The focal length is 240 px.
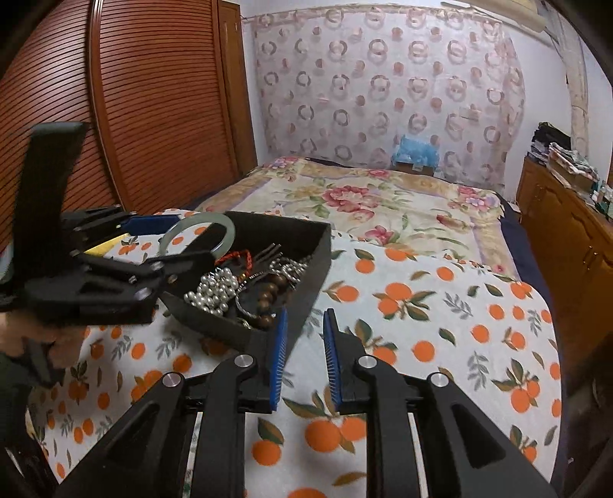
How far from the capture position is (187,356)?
0.613 feet

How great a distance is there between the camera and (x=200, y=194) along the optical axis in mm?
1101

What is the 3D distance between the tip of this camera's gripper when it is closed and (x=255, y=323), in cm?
8.5

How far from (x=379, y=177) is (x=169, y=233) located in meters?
1.18

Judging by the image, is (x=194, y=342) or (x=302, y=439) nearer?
(x=302, y=439)

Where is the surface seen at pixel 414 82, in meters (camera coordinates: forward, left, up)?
(1.294, -0.843, 1.353)

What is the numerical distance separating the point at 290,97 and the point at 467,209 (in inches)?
67.76

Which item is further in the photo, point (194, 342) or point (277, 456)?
point (194, 342)

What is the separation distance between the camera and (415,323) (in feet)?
0.64

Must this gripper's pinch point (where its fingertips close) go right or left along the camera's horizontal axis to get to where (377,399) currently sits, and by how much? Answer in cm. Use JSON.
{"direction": "right", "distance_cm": 2.1}

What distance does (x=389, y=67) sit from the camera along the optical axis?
1.29 metres

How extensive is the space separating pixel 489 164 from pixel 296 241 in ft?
6.52

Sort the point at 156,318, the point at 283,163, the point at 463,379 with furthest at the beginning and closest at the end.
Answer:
the point at 283,163, the point at 156,318, the point at 463,379

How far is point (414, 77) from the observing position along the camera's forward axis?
126.6 centimetres

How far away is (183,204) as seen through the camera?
101.3 centimetres

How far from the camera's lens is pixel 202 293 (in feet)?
0.72

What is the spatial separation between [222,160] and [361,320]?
49.46 inches

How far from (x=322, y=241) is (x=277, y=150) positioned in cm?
223.4

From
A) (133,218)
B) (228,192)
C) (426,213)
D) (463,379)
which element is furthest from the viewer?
(228,192)

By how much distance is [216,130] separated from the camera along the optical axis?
1066 mm

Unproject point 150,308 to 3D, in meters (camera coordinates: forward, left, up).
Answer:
(0.104, 0.082, -0.026)

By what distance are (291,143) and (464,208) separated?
65.53 inches

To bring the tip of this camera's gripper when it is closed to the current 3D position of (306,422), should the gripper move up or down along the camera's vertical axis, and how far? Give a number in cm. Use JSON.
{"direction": "down", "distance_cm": 8.2}

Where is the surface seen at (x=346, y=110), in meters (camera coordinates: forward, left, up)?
(1.666, -0.340, 1.228)

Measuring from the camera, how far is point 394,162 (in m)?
1.65

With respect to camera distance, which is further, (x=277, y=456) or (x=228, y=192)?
(x=228, y=192)

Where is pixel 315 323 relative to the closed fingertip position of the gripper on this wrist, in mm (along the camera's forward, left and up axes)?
(80, -8, -22)
